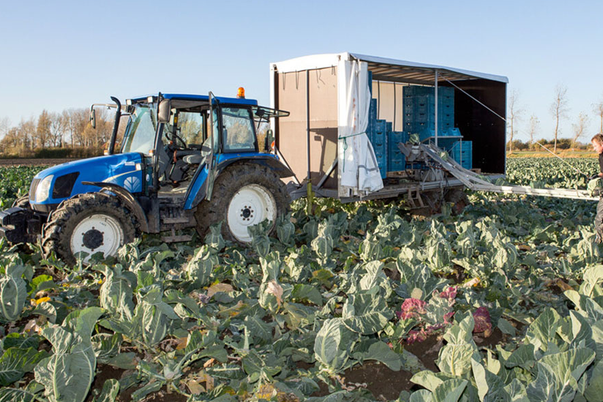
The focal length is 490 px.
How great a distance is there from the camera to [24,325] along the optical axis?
410 centimetres

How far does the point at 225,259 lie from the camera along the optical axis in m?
5.93

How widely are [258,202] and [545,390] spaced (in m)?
5.55

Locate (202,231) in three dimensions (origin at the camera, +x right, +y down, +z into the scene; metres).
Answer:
(-1.38, 0.42, 6.87)

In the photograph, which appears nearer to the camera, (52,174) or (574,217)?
(52,174)

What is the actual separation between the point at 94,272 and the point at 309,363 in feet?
10.4

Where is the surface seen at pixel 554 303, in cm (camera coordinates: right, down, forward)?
(231, 93, 435)

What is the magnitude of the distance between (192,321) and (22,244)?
11.2ft

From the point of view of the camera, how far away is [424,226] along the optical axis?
7.97m

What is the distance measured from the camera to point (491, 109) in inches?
415

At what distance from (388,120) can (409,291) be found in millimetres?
7571

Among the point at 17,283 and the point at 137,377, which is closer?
the point at 137,377

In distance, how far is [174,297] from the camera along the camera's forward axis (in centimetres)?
374

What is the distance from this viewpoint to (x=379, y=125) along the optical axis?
8.70 metres

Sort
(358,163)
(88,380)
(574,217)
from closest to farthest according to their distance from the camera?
(88,380), (358,163), (574,217)

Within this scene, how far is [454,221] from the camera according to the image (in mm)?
9039

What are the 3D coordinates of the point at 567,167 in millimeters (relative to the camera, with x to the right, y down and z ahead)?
(13913, -1763, 24807)

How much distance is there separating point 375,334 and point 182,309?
146 cm

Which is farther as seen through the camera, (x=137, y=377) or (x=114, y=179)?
(x=114, y=179)

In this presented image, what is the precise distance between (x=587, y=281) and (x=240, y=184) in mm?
4496

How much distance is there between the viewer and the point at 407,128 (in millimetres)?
10340

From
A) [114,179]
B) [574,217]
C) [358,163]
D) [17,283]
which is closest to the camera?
[17,283]

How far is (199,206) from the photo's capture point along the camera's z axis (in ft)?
22.3
